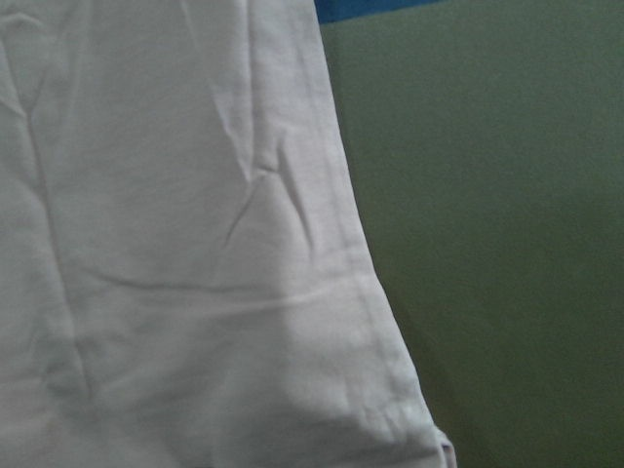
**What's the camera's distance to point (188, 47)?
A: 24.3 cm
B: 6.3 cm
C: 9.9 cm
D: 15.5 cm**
D

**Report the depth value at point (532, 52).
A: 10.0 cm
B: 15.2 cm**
B

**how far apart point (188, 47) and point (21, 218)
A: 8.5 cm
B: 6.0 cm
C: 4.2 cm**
A

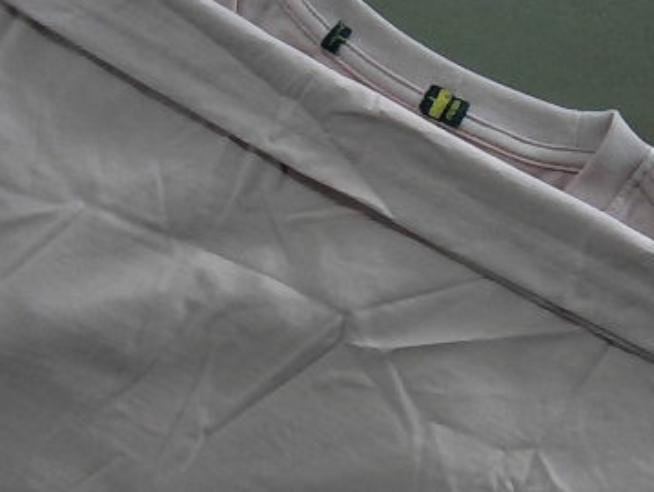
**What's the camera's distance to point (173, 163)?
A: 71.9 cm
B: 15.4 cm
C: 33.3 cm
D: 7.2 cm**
C

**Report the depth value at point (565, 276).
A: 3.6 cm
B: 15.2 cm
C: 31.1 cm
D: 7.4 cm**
C

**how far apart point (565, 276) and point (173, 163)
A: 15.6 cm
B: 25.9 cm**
A

